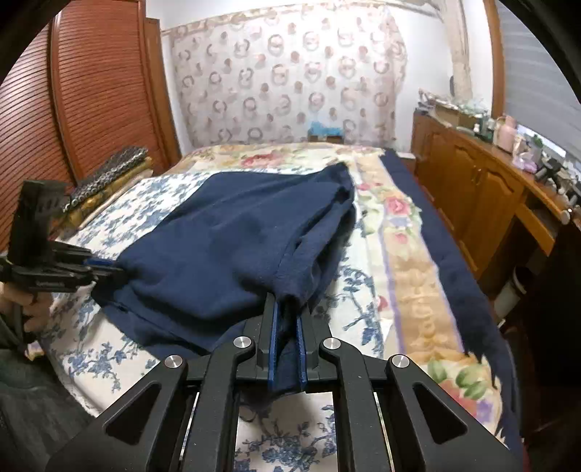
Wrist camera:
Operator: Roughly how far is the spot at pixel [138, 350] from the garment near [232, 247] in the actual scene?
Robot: 14.1 centimetres
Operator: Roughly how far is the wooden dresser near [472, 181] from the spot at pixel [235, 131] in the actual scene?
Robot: 210.4 centimetres
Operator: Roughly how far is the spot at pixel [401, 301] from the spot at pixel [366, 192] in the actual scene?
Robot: 53.7 centimetres
